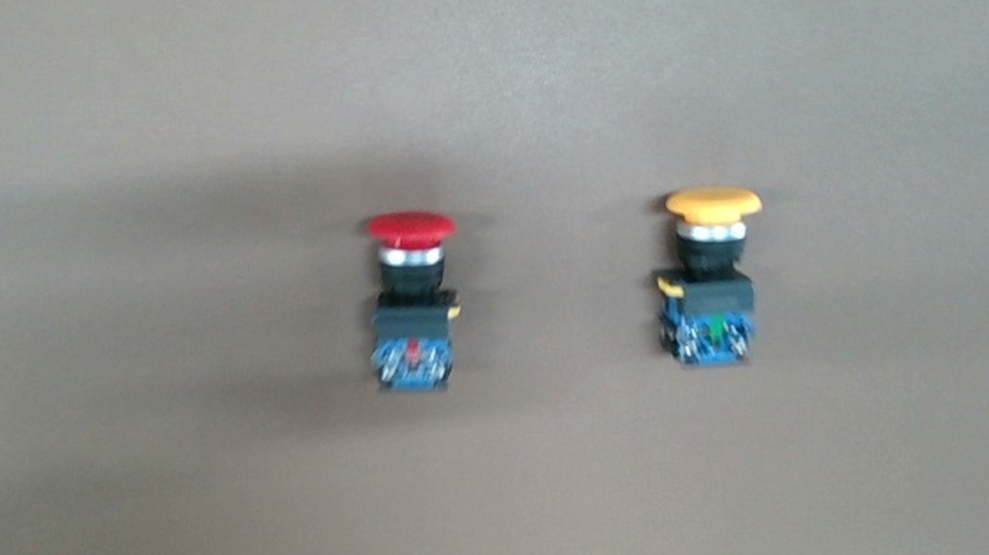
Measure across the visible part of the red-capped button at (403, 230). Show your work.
Physical span ≈ 3.6 cm
Endpoints: (369, 230), (454, 230)
Apparent span = 454 - 369 = 85 px
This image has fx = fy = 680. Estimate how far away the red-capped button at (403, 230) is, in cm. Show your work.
Depth = focal length * physical span / apparent span = 680 * 3.6 / 85 = 28.8 cm
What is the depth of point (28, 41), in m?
0.288
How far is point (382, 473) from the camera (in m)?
0.352
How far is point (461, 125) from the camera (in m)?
0.303
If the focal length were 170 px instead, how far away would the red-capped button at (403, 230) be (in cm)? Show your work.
Depth = focal length * physical span / apparent span = 170 * 3.6 / 85 = 7.2 cm
